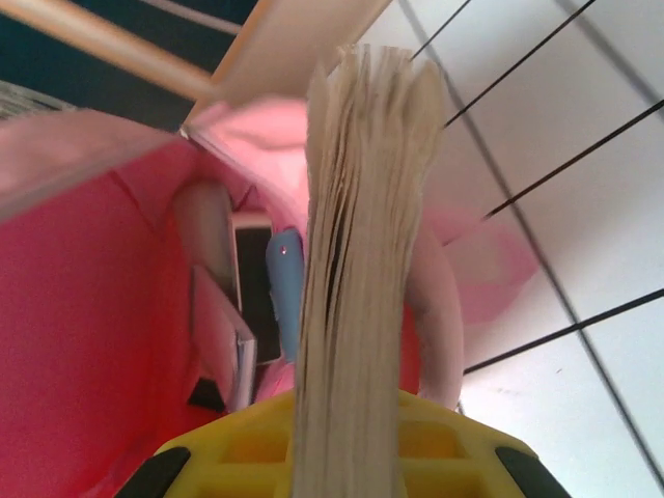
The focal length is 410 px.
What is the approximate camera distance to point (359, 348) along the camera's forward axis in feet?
0.20

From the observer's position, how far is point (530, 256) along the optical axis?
284 millimetres

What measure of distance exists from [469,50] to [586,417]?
1.000 ft

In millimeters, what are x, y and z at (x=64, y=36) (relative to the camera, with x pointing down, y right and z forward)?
(-243, -299, 455)

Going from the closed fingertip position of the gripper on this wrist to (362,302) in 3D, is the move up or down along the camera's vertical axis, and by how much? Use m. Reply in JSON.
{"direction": "up", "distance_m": 0.027}

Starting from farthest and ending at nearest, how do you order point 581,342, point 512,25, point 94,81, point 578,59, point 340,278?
point 94,81, point 512,25, point 578,59, point 581,342, point 340,278

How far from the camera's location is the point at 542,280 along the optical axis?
275mm

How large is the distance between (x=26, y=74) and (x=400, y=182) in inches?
23.16

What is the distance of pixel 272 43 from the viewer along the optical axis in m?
0.51

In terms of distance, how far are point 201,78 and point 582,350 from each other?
51.3 cm

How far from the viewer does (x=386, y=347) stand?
0.06 m

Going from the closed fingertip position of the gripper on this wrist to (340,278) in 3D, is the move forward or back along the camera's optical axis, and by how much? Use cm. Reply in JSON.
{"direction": "back", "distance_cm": 2.7}

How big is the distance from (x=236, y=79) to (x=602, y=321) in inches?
19.41

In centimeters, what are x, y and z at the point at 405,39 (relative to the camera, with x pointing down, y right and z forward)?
(-22.5, 7.7, 43.0)

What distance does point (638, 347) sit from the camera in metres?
0.23

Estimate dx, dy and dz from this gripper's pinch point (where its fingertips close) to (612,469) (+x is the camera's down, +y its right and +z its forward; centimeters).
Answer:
(8.5, 15.4, 13.2)

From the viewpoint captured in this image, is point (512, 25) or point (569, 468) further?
point (512, 25)

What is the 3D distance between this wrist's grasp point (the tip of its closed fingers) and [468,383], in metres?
0.24

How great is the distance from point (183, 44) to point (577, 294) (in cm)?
49.0

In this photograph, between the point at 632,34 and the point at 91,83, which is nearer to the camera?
the point at 632,34

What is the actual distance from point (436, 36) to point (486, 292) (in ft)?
0.85

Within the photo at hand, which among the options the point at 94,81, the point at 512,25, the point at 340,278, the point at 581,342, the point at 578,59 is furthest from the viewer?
the point at 94,81

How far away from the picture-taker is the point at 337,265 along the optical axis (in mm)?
67

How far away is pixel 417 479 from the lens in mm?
57

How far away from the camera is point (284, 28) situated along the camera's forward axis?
19.38 inches

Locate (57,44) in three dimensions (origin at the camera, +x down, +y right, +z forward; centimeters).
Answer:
(-23.7, -31.0, 45.9)
